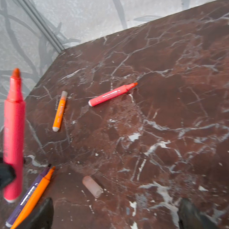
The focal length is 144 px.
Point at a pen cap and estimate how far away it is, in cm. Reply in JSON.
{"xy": [92, 185], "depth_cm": 23.0}
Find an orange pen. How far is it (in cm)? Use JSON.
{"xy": [60, 110], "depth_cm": 39.7}
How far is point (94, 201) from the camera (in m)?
0.226
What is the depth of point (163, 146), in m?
0.220
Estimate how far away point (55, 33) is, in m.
0.696
